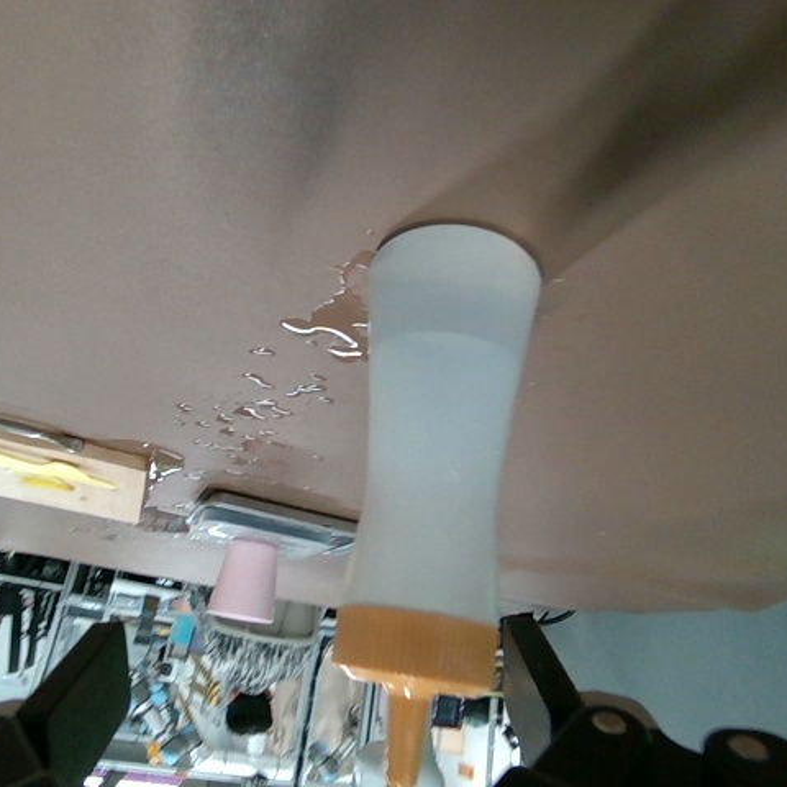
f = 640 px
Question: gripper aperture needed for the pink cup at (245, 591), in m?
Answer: 0.062 m

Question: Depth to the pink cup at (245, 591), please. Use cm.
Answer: 69.2 cm

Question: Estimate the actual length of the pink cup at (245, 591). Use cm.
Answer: 8.8 cm

